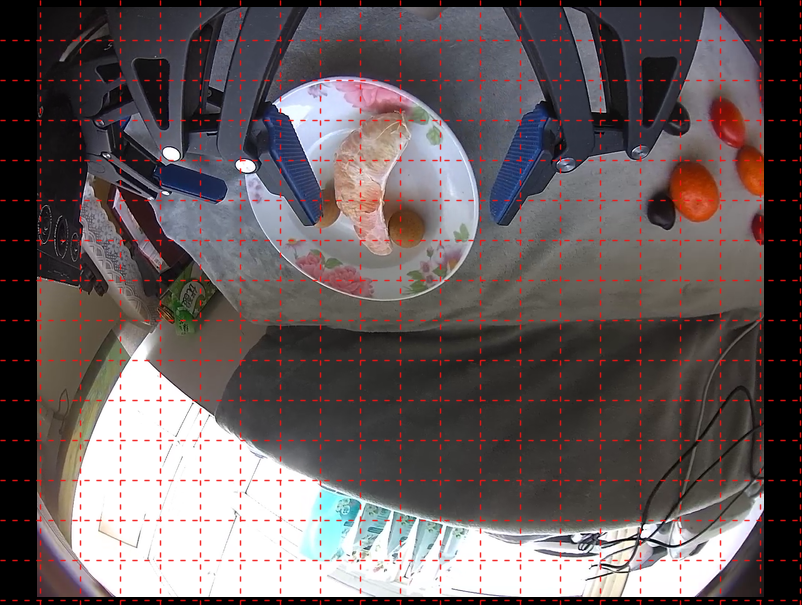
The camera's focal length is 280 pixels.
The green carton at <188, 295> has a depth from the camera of 588 millimetres.
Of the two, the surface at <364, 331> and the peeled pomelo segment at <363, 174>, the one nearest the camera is the peeled pomelo segment at <363, 174>.
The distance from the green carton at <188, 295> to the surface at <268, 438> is 536 millimetres.
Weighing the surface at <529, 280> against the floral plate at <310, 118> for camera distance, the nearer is the floral plate at <310, 118>.
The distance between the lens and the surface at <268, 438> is 295 millimetres.
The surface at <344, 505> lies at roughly 491 millimetres from the camera.
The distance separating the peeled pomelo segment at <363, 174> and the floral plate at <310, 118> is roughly 58 millimetres.
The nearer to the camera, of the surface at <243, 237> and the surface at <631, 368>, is the surface at <631, 368>.
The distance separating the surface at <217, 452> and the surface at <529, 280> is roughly 1841 millimetres.
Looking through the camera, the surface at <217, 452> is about 1190 millimetres away.
